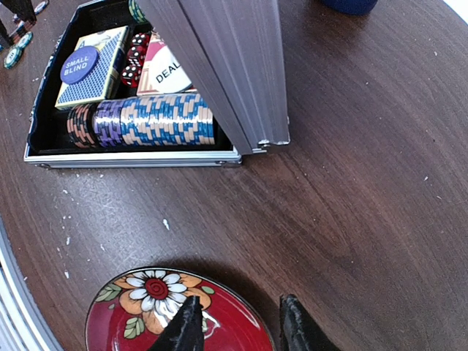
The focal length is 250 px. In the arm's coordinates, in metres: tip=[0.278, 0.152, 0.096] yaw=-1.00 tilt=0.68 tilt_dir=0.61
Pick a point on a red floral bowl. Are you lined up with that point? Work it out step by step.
Red floral bowl: pixel (132, 310)
Spot straight below the gripper: (244, 276)
Error right in the image ≈ -0.090 m
Error up in the image ≈ -0.033 m
Image right, in the arm's axes = (cos(yaw), sin(yaw)) = (cos(-1.00), sin(-1.00)) = (0.540, -0.841)
Image up, in the arm's axes = (-sin(yaw), cos(yaw)) = (0.841, 0.540)
Move = error right × image right + error up × image up = -0.090 × (0.540, -0.841) + (-0.033) × (0.841, 0.540) = (-0.076, 0.058) m
New position = tip + move = (0.278, 0.152) + (-0.076, 0.058) = (0.202, 0.210) m
Distance to move = √((-0.076)² + 0.058²) = 0.096 m
Lined up (within 0.02 m)? 0.096 ≥ 0.02, so no
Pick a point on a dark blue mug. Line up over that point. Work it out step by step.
Dark blue mug: pixel (349, 10)
Spot straight below the gripper: (244, 276)
Error right in the image ≈ 0.126 m
Error up in the image ≈ 0.260 m
Image right, in the arm's axes = (cos(yaw), sin(yaw)) = (cos(-1.00), sin(-1.00)) = (0.540, -0.841)
Image up, in the arm's axes = (-sin(yaw), cos(yaw)) = (0.841, 0.540)
Move = error right × image right + error up × image up = 0.126 × (0.540, -0.841) + 0.260 × (0.841, 0.540) = (0.287, 0.034) m
New position = tip + move = (0.278, 0.152) + (0.287, 0.034) = (0.565, 0.186) m
Distance to move = √(0.287² + 0.034²) = 0.289 m
Lined up before the move (within 0.02 m)? 0.289 ≥ 0.02, so no
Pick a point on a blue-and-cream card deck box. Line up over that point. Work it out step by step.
Blue-and-cream card deck box: pixel (95, 88)
Spot straight below the gripper: (244, 276)
Error right in the image ≈ -0.132 m
Error up in the image ≈ 0.155 m
Image right, in the arm's axes = (cos(yaw), sin(yaw)) = (cos(-1.00), sin(-1.00)) = (0.540, -0.841)
Image up, in the arm's axes = (-sin(yaw), cos(yaw)) = (0.841, 0.540)
Move = error right × image right + error up × image up = -0.132 × (0.540, -0.841) + 0.155 × (0.841, 0.540) = (0.059, 0.195) m
New position = tip + move = (0.278, 0.152) + (0.059, 0.195) = (0.337, 0.347) m
Distance to move = √(0.059² + 0.195²) = 0.204 m
Lined up before the move (within 0.02 m)? 0.204 ≥ 0.02, so no
